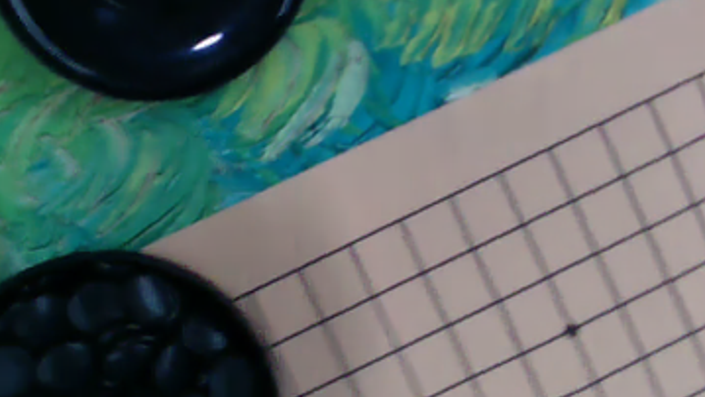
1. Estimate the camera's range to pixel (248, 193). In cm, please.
36 centimeters
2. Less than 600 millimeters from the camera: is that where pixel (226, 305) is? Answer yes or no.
yes
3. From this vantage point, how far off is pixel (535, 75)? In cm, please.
38 centimeters
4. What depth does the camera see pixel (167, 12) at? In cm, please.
35 centimeters
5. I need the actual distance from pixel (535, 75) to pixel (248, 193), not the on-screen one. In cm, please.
13 centimeters
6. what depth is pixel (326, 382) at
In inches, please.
14 inches
